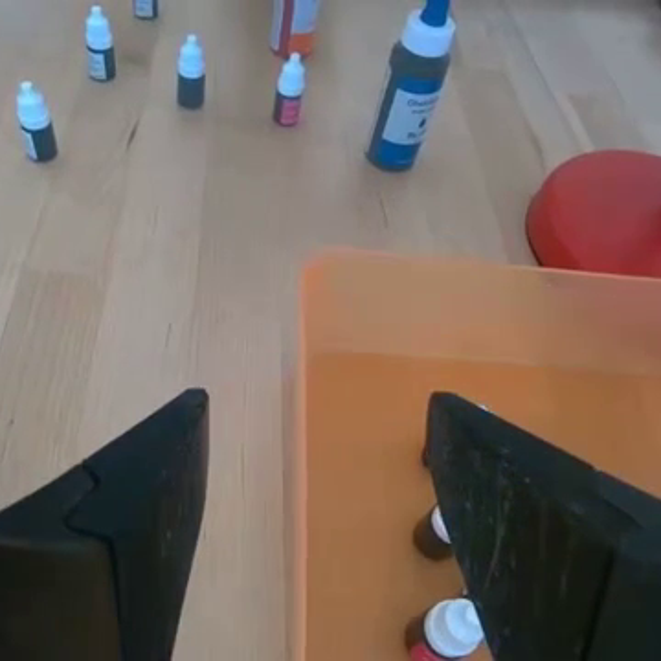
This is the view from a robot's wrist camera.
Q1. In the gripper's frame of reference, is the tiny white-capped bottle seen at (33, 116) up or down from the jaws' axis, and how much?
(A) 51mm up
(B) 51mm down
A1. (A)

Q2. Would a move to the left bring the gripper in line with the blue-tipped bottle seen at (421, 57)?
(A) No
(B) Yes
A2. (A)

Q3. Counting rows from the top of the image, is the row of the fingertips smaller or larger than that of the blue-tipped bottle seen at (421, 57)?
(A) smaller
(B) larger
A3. (B)

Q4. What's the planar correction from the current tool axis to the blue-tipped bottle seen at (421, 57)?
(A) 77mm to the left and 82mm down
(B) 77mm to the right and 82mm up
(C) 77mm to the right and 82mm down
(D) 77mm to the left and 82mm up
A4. (B)

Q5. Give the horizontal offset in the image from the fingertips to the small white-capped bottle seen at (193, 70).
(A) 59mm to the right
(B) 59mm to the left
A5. (B)

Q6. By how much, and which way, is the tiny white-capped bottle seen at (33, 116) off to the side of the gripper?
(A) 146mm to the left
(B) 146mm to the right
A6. (A)

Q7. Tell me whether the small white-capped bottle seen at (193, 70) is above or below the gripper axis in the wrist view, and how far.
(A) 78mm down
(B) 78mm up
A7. (B)

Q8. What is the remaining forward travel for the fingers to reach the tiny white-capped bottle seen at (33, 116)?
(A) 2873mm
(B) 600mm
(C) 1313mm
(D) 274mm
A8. (D)

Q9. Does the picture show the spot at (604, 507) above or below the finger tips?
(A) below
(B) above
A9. (A)

